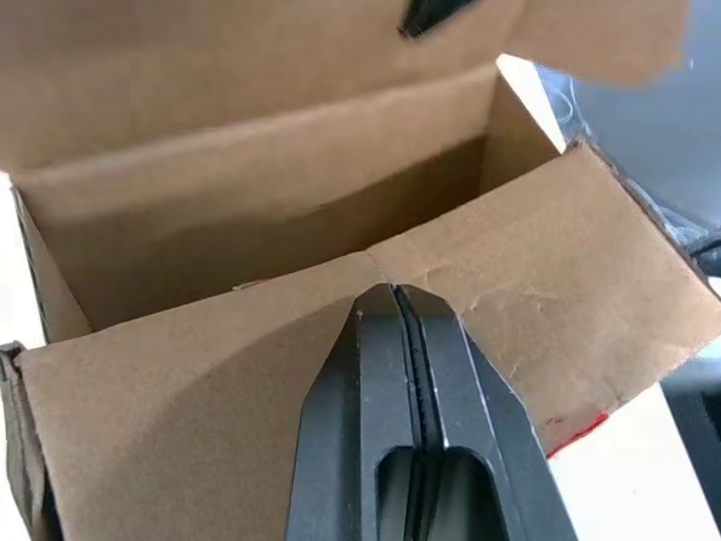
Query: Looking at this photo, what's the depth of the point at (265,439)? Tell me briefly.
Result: Its depth is about 0.090 meters.
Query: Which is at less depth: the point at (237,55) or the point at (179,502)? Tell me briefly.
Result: The point at (179,502) is nearer.
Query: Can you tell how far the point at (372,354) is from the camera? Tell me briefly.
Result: The depth is 0.070 meters.
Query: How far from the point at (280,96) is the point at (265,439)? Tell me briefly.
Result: It's about 0.106 meters.
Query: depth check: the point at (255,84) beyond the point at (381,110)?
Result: Nope
